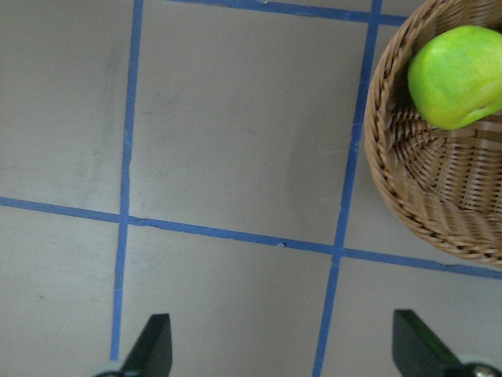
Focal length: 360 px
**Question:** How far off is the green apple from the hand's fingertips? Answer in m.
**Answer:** Estimated at 0.243 m.

